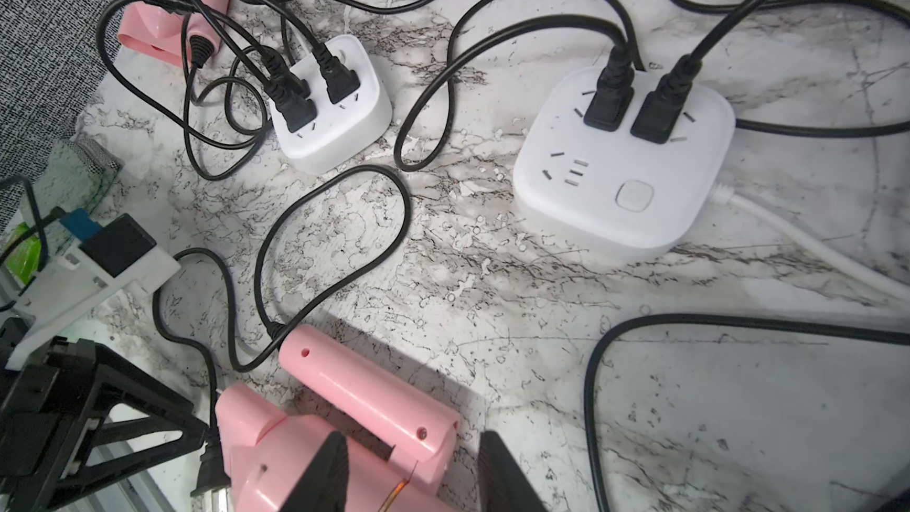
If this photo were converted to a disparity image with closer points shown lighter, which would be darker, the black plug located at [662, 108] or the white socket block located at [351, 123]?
the white socket block
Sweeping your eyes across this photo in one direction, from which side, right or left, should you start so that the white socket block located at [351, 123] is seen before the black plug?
left
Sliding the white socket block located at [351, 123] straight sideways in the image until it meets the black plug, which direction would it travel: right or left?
right
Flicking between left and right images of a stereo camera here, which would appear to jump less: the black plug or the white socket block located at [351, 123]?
the white socket block
